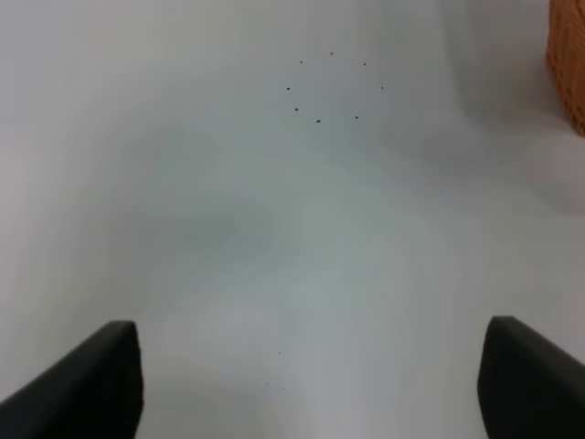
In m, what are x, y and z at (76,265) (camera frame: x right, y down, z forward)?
(-0.161, 0.031, 0.405)

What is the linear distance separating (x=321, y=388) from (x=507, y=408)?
0.259 metres

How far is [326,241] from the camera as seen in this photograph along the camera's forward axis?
1.365 ft

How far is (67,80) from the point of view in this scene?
0.503 meters

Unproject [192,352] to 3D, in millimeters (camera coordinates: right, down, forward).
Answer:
(-70, 87, 371)

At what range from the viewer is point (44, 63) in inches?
20.27

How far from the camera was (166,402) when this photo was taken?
35.4 cm

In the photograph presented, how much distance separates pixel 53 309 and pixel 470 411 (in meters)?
0.286

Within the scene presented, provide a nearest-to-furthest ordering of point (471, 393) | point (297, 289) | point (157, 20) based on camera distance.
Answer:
1. point (471, 393)
2. point (297, 289)
3. point (157, 20)

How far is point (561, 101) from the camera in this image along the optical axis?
0.489m

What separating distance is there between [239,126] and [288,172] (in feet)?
0.213

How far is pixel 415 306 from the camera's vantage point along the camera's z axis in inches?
15.29

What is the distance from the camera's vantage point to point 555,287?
39.7 centimetres

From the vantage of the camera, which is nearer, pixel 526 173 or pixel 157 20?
pixel 526 173

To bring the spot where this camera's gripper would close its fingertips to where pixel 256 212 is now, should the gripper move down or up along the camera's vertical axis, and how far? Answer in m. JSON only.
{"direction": "up", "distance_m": 0.038}

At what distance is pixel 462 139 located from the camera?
0.468m

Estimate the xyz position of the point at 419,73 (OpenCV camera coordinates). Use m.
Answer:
(0.111, -0.136, 0.509)

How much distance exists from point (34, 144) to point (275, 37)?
239 millimetres

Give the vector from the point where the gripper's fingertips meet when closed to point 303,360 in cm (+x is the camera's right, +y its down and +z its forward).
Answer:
(0.1, 6.2, 24.5)

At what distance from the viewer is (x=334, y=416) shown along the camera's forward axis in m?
0.350

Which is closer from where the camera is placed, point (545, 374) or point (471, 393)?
point (545, 374)

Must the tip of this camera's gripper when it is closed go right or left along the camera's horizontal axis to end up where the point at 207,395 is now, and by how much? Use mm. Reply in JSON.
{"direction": "left", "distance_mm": 61}

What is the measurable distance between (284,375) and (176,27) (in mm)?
356

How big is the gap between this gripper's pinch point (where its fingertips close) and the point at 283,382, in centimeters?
24.9

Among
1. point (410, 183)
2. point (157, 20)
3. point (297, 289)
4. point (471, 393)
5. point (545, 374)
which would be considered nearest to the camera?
point (545, 374)

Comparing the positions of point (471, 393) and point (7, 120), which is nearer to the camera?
point (471, 393)

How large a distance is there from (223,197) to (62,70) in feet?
0.682
